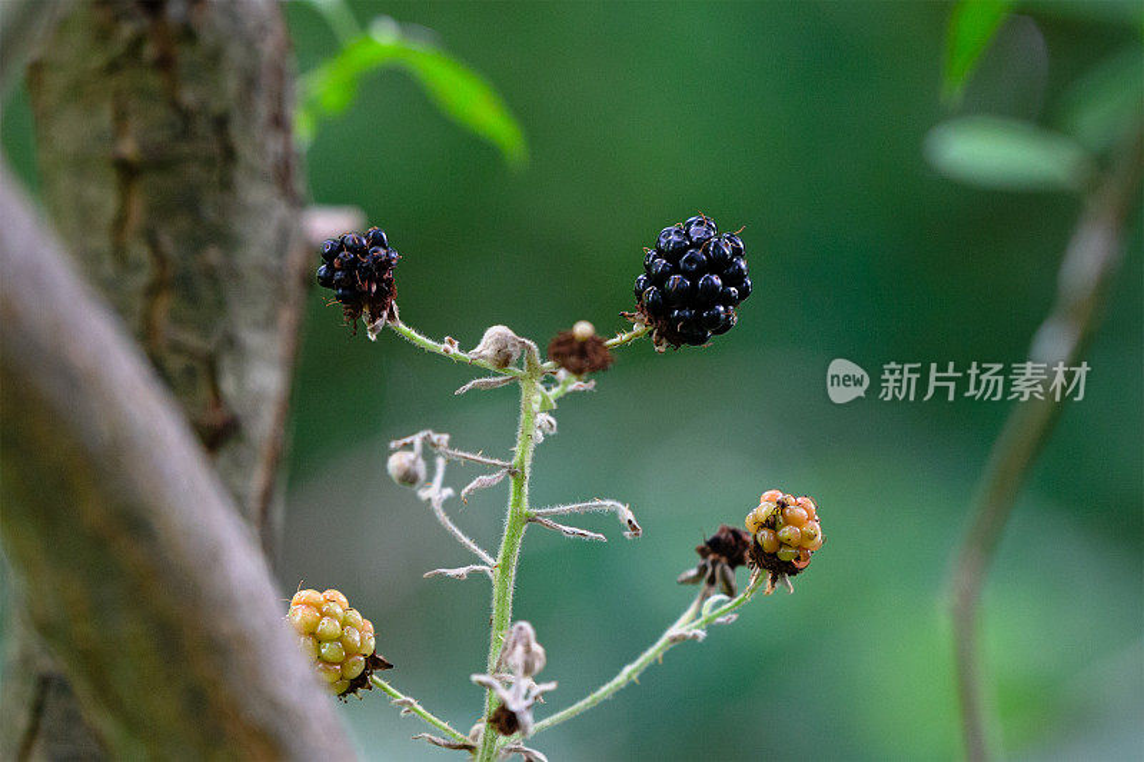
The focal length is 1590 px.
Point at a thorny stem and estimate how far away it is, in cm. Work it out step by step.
Position in the image: (655, 652)
Opposite edges: (532, 732), (767, 575)
Span in pixels = √((767 - 532)² + (732 - 575)²) = 283 px
True span ≈ 4.0 cm
Distance from the camera = focal length × true span / span in pixels = 1590 × 4.0 / 283 = 22.5 cm
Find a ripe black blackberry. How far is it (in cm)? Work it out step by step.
Position in the image: (692, 282)
Opposite edges: (671, 343), (714, 220)
Span in pixels = √((714 - 671)² + (343 - 220)²) = 130 px
True span ≈ 1.8 cm
Distance from the camera = focal length × true span / span in pixels = 1590 × 1.8 / 130 = 22.0 cm
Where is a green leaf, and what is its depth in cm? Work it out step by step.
Position in the image: (426, 72)
Opposite edges: (315, 69), (515, 120)
Span in pixels = √((515 - 315)² + (120 - 69)²) = 206 px
True span ≈ 5.2 cm
Distance from the camera = focal length × true span / span in pixels = 1590 × 5.2 / 206 = 40.1 cm
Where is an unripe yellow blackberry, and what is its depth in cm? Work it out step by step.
Position in the image: (335, 639)
Opposite edges: (302, 591), (368, 688)
Span in pixels = √((368 - 302)² + (688 - 591)²) = 117 px
True span ≈ 1.6 cm
Distance from the camera = focal length × true span / span in pixels = 1590 × 1.6 / 117 = 21.7 cm
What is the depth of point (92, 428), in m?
0.161
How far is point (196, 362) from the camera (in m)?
0.329
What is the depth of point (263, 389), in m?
0.339
